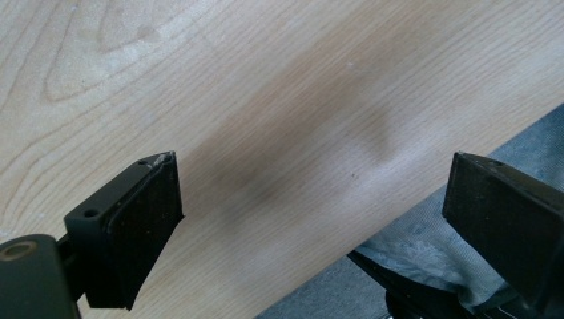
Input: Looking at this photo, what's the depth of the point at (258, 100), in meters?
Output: Roughly 0.110 m from the viewpoint.
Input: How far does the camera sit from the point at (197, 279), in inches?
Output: That's 5.4 in.
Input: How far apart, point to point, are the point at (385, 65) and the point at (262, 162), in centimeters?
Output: About 6.0 cm apart.
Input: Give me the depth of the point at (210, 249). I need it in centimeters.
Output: Estimated at 13.1 cm.
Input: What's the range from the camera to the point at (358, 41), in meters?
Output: About 0.105 m.
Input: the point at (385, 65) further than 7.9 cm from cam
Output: yep
